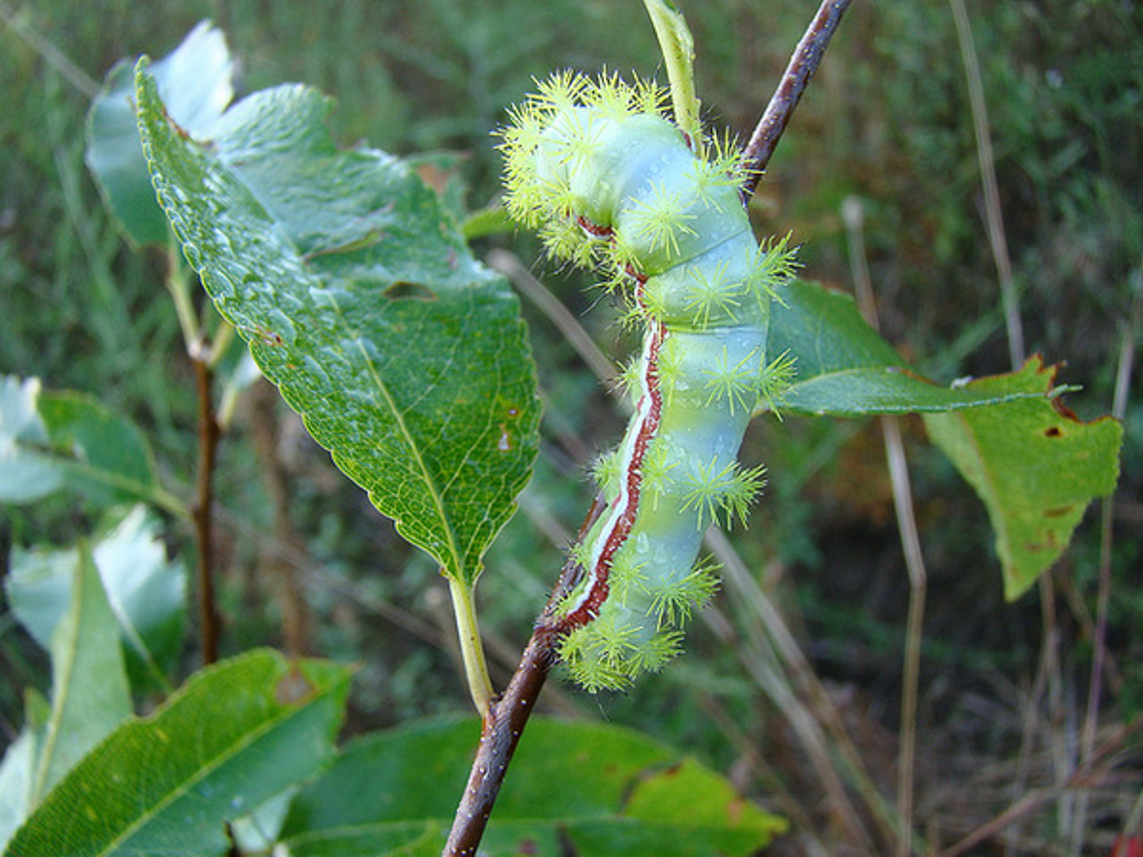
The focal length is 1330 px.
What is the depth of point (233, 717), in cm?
14.2
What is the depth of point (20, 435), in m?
0.17
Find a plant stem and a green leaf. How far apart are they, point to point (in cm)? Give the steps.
Plant stem: at (204, 501), depth ≈ 16.6 cm
Green leaf: at (359, 311), depth ≈ 12.0 cm
Offset across the image ≈ 3.3 cm
Depth offset = 16.6 - 12.0 = 4.6 cm
Straight-line distance = √(offset across the image² + depth offset²) = √(3.3² + 4.6²) = 5.7 cm
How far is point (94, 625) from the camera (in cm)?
15.4
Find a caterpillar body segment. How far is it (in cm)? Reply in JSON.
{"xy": [681, 366], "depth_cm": 11.8}
